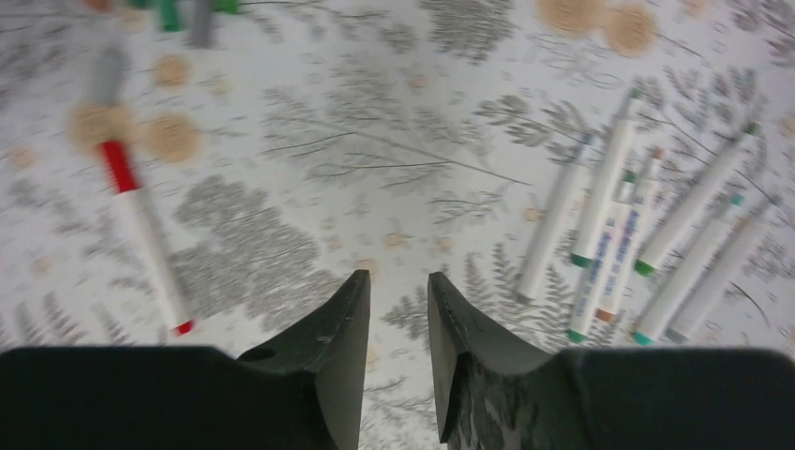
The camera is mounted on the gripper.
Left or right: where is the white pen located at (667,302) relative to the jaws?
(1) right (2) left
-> (1)
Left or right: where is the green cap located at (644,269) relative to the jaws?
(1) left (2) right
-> (2)
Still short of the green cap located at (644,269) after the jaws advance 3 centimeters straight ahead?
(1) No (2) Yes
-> (2)
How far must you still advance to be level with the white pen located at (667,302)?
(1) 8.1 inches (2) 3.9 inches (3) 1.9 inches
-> (3)
